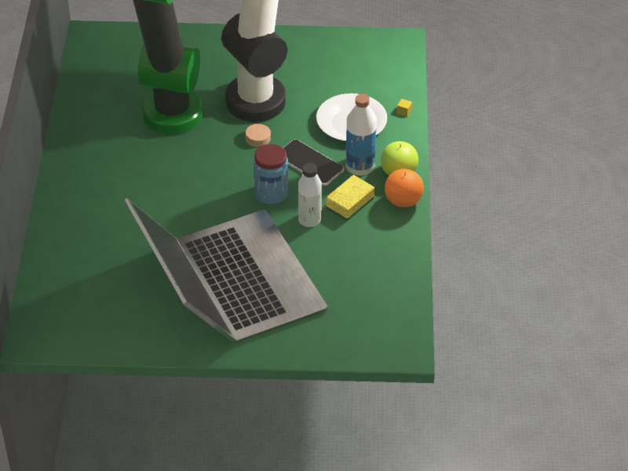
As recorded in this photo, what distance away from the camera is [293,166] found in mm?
3642

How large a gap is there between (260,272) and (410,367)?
38.4 cm

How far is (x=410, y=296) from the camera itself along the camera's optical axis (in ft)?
11.126

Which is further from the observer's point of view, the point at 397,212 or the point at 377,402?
the point at 377,402

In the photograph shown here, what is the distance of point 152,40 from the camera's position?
350.6 cm

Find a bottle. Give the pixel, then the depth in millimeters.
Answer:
(309, 196), 3460 millimeters

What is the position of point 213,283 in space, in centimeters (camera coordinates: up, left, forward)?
(-9.8, 20.4, 339.5)

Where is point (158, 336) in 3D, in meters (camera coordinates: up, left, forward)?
(-0.201, 0.308, 3.314)

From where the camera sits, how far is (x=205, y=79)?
3.851 metres

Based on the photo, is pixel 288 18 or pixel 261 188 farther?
pixel 288 18

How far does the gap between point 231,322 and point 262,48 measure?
0.648 meters

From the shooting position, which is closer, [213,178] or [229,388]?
[213,178]

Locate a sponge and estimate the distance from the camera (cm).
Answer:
[350,198], 353.6 cm

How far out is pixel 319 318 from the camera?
334.9cm

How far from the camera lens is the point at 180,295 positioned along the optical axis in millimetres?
3159

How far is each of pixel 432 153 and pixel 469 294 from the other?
1.757 feet

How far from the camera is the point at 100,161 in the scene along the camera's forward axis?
3661mm

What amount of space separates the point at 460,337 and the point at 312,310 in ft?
3.125

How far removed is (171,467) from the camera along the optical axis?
3934mm
